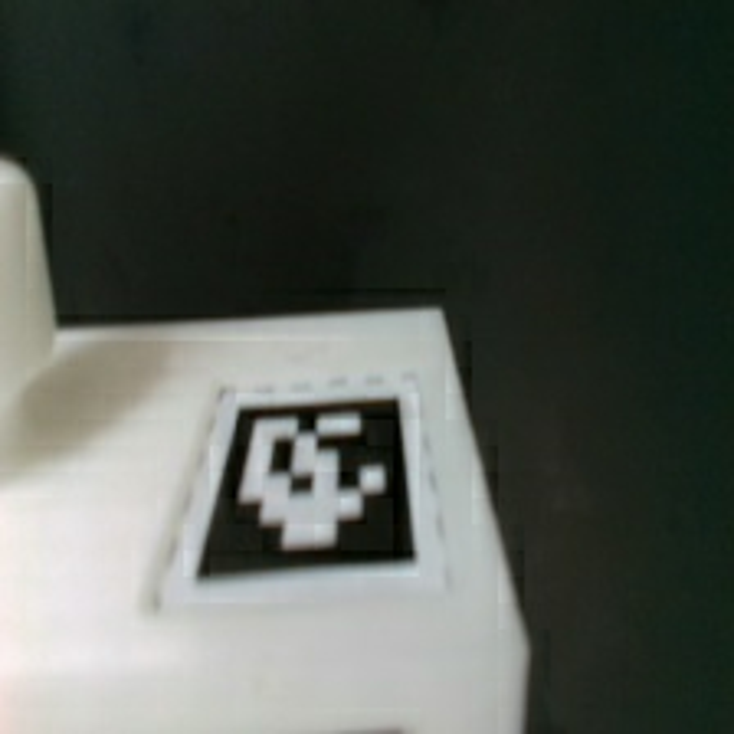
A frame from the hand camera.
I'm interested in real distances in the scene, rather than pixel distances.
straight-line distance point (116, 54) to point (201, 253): 31 mm
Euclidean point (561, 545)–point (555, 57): 77 mm
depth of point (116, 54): 118 mm
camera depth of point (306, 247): 129 mm
